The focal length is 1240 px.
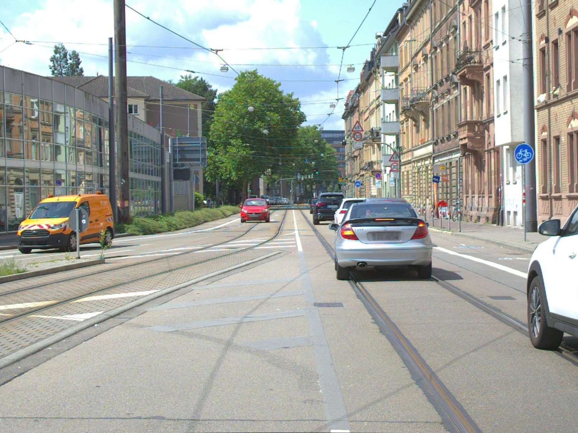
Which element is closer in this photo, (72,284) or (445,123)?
(72,284)

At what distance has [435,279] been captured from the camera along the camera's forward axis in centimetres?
2124

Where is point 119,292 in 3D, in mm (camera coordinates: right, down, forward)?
(-2599, 1165, 18984)

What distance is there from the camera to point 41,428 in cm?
804

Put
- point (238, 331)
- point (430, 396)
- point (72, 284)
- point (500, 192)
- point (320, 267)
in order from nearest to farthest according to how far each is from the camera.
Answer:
point (430, 396), point (238, 331), point (72, 284), point (320, 267), point (500, 192)

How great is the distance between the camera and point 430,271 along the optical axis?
842 inches

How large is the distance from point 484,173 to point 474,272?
40939 mm

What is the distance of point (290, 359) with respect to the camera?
36.9ft

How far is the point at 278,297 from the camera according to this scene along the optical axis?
59.4ft

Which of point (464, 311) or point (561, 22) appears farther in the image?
point (561, 22)

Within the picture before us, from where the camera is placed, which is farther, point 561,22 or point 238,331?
point 561,22

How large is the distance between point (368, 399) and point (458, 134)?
64.2 metres

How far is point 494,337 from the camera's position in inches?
503

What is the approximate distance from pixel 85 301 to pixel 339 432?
10.3 m

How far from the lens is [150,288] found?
19.9m

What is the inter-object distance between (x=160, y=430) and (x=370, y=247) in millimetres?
13283

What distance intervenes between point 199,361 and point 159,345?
1242 millimetres

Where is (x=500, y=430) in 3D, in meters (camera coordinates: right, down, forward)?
(1.36, 1.36, 7.96)

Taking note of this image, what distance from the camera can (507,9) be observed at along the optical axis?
51142 mm

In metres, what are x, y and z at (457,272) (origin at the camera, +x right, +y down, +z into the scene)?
(3.15, 1.04, 23.20)

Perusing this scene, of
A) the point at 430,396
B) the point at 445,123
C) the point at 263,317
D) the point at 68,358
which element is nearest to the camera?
the point at 430,396

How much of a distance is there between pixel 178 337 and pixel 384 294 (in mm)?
6031

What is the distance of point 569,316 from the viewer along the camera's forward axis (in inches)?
431
